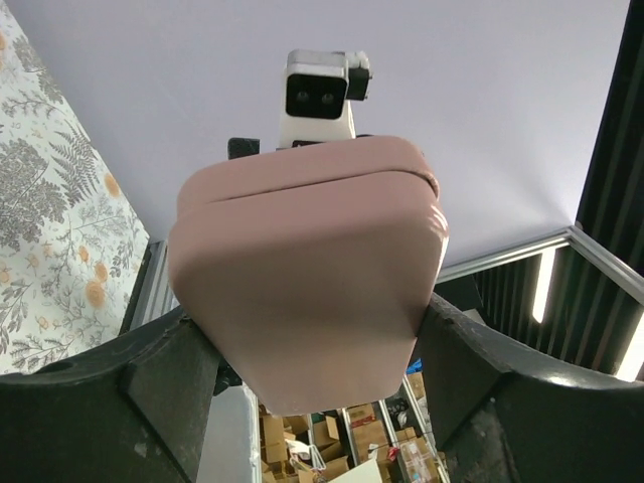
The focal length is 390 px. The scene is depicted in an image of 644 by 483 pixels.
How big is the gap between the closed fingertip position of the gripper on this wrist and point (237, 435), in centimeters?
81.1

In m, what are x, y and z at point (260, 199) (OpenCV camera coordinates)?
(-0.015, -0.011, 0.092)

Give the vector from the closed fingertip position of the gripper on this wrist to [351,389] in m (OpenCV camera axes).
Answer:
(0.014, 0.041, 0.014)

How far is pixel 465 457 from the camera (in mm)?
94

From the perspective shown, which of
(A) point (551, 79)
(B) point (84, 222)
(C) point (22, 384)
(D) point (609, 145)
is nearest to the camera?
(C) point (22, 384)

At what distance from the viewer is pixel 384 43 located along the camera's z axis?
0.651 m

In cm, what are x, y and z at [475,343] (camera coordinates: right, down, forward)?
(3.6, 2.3, 9.2)

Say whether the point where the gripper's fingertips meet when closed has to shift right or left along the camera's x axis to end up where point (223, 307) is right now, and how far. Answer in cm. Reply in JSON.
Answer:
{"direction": "left", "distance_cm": 2.3}

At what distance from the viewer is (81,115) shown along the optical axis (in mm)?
616

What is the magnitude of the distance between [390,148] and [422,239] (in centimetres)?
2.6

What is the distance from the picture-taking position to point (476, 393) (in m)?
0.087

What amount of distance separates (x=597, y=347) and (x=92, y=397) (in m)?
3.585

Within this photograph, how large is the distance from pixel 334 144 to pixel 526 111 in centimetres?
80.8

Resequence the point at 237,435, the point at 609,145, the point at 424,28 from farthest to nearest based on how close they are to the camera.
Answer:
the point at 609,145, the point at 237,435, the point at 424,28

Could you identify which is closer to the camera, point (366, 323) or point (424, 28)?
point (366, 323)

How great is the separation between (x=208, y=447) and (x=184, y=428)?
27.06 inches

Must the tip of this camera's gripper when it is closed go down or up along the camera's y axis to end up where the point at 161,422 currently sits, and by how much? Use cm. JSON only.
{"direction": "down", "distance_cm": 2.2}

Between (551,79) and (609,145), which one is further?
(609,145)

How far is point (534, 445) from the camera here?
6.3 cm

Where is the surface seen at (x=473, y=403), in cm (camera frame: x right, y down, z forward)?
(3.4, 3.6, 8.9)

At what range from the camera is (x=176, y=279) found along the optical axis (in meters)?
0.089

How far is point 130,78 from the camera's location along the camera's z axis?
1.997 feet

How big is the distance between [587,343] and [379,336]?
11.555ft

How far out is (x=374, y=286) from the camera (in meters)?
0.103

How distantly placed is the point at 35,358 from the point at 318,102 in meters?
0.369

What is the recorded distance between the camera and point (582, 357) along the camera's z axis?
9.919 ft

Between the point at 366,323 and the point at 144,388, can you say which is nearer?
the point at 144,388
